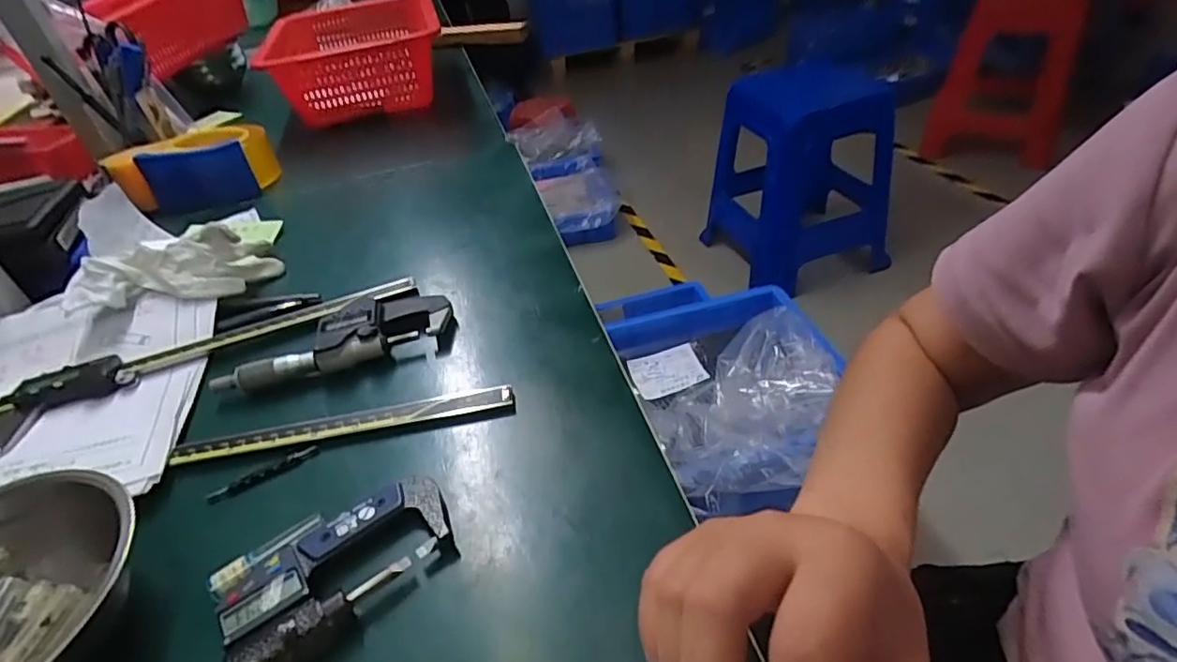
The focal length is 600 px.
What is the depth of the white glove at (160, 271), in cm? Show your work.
Endpoints: (62, 301), (282, 261)
True size ≈ 17.8 cm
Size in the image = √((282 − 62)² + (301 − 261)²) = 224 px
Distance = focal length × true size / size in the image = 600 × 17.8 / 224 = 47.7 cm
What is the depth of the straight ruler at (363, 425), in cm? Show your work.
Endpoints: (168, 458), (513, 395)
True size ≈ 21.3 cm
Size in the image = √((513 − 168)² + (458 − 395)²) = 351 px
Distance = focal length × true size / size in the image = 600 × 21.3 / 351 = 36.4 cm
